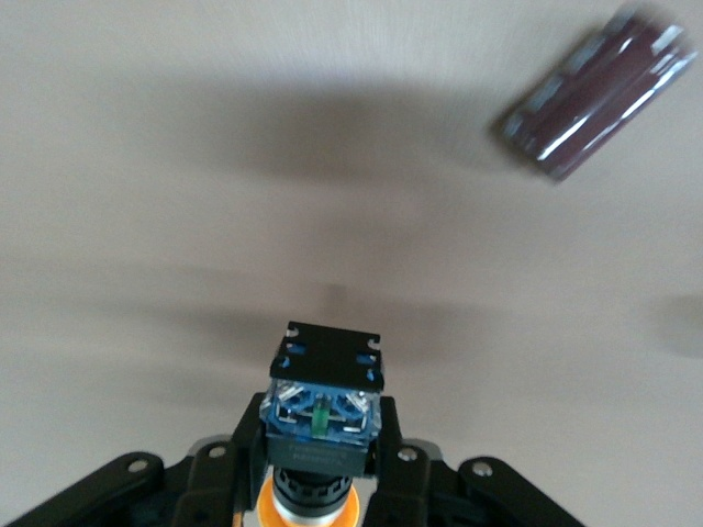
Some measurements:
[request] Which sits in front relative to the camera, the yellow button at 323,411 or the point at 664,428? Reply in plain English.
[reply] Depth-wise, of the yellow button at 323,411 and the point at 664,428, the nearer is the yellow button at 323,411.
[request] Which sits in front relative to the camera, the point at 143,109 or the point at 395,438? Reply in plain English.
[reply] Depth-wise, of the point at 143,109 and the point at 395,438, the nearer is the point at 395,438.
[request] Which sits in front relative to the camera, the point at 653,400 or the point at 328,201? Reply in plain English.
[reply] Depth-wise, of the point at 653,400 and the point at 328,201, the nearer is the point at 328,201.
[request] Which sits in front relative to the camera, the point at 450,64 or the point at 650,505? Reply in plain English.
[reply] Depth-wise, of the point at 450,64 and the point at 650,505, the nearer is the point at 450,64.
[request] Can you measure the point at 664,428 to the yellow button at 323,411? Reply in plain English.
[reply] The vector from the point at 664,428 to the yellow button at 323,411 has a length of 0.202 m.
